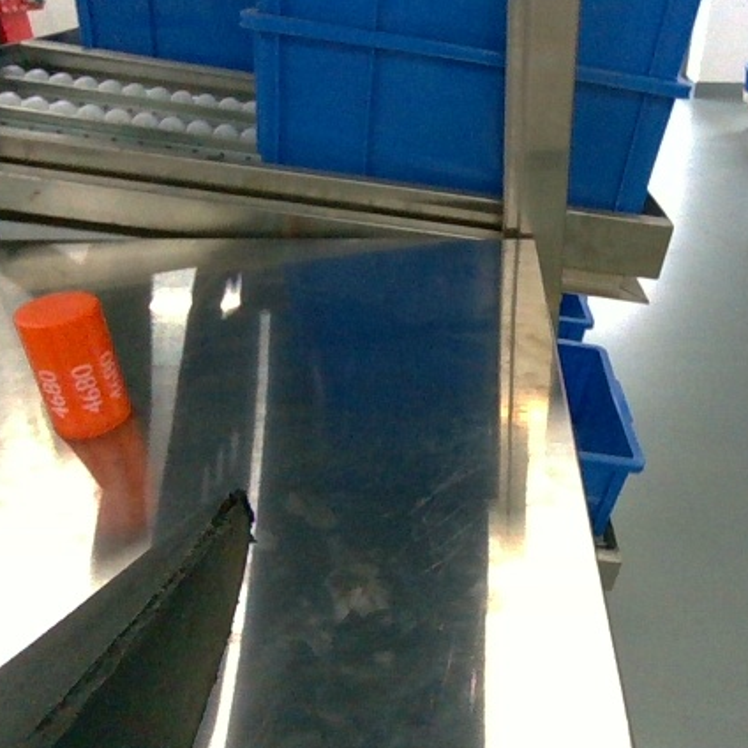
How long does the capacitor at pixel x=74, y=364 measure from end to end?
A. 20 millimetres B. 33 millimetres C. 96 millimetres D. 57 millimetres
C
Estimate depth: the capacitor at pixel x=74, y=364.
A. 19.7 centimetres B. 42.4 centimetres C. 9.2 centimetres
B
